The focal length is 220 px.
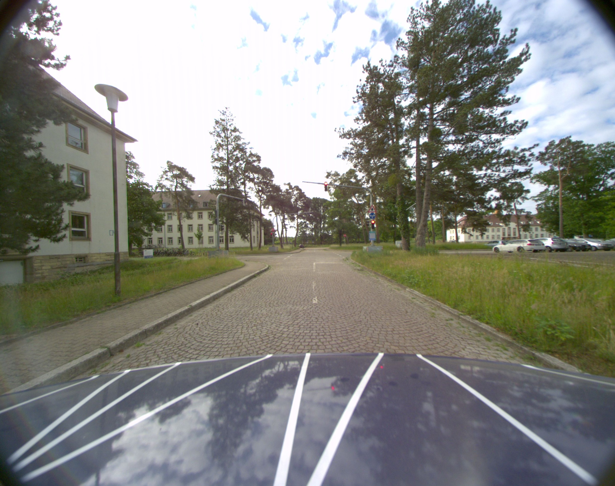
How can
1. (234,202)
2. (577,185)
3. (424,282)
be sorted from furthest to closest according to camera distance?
(577,185)
(234,202)
(424,282)

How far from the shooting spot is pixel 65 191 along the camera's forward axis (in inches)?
277

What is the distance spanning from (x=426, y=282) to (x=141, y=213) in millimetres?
36383

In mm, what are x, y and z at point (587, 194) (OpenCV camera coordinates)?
(76905, -13939, 59499)

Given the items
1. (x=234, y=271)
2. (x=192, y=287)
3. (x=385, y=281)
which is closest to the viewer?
(x=192, y=287)

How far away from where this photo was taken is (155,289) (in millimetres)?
7208

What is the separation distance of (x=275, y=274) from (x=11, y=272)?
16180mm

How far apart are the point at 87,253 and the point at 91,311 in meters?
17.5

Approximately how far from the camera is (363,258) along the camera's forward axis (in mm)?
16063

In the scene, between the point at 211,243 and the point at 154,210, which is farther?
the point at 211,243

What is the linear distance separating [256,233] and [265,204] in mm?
30090

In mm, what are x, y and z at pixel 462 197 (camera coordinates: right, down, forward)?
(14964, -4662, 21043)

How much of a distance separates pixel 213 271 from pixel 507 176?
21.7 meters

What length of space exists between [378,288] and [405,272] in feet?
4.80

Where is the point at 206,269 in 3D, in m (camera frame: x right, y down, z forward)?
(-5.17, 1.24, 10.95)

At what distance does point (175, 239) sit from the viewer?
6140 cm

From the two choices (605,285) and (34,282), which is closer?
(605,285)

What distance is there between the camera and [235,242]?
60.9m

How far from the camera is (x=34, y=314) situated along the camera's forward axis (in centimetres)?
455

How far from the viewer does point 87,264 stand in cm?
1710

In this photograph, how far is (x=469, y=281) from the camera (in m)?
5.67

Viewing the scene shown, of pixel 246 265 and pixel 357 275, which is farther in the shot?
pixel 246 265

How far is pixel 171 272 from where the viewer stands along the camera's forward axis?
11.2 m
